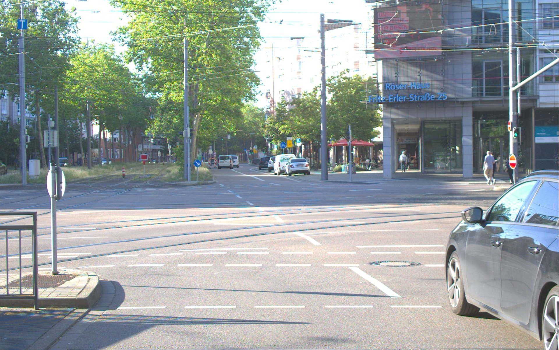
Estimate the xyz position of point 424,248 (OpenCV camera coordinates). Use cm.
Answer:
(249, 129, 1690)

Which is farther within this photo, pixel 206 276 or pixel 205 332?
pixel 206 276

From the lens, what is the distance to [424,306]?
1055 centimetres

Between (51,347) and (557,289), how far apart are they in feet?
13.4

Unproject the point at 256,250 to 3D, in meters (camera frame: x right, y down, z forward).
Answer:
(-0.36, 1.31, 16.62)

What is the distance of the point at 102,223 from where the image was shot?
24.1 meters

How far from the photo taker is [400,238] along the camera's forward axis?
61.3 feet

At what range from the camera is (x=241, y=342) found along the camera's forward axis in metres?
8.35

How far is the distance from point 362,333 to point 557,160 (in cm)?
5615

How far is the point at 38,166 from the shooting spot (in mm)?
67270

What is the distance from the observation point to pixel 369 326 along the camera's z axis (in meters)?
9.10

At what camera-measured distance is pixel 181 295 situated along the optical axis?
11.2 meters

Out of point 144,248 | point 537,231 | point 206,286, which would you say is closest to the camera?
point 537,231

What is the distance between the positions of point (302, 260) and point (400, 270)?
187cm

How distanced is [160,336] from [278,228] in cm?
1298

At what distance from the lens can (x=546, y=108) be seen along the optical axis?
62.4 metres

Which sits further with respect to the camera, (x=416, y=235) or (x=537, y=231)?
(x=416, y=235)

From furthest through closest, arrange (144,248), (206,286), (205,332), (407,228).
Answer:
1. (407,228)
2. (144,248)
3. (206,286)
4. (205,332)

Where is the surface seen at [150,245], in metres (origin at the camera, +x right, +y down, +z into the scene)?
(-2.31, 1.34, 18.15)

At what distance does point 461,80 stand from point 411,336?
55.7 metres

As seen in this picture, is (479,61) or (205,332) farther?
(479,61)

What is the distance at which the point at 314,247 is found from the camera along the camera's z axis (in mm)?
17096

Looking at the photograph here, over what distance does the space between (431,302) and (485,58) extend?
2169 inches
